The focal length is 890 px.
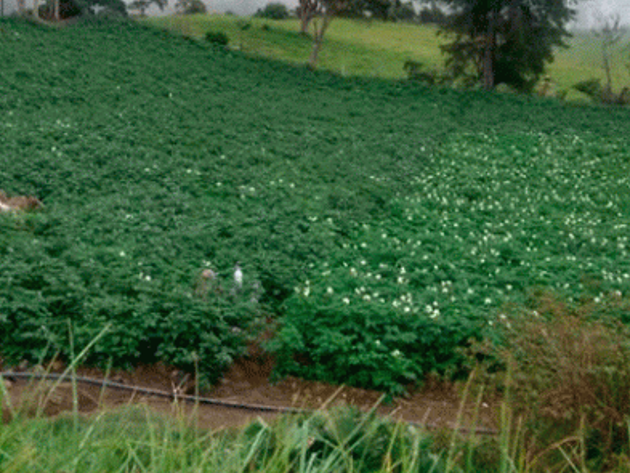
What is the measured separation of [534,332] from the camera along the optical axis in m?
4.19

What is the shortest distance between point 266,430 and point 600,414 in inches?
55.2

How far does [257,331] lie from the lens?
7838mm

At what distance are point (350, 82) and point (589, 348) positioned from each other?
89.1 feet

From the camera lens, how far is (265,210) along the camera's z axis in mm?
11844

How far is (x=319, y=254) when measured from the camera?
10204 mm

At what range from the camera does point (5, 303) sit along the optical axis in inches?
291

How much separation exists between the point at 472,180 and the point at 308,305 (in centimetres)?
926

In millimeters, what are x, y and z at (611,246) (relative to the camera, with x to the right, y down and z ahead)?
(3791, 122, 11352)

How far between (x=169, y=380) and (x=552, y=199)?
373 inches

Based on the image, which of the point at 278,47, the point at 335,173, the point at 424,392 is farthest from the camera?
the point at 278,47

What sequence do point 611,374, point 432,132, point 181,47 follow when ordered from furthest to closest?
point 181,47 > point 432,132 > point 611,374

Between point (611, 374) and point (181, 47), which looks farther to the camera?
point (181, 47)

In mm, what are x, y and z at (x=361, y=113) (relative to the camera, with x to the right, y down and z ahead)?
(1286, -3410, 24489)

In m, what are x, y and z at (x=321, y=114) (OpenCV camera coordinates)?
(0.17, -3.21, 23.37)

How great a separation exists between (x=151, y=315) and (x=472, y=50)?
27.7 metres

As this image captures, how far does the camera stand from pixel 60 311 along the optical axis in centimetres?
759

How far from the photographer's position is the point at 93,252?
9.03 meters

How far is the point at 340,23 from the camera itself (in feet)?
159

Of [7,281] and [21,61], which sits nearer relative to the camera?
[7,281]

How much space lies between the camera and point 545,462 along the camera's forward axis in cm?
360

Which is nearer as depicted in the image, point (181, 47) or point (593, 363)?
point (593, 363)

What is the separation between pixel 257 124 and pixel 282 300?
12204 mm
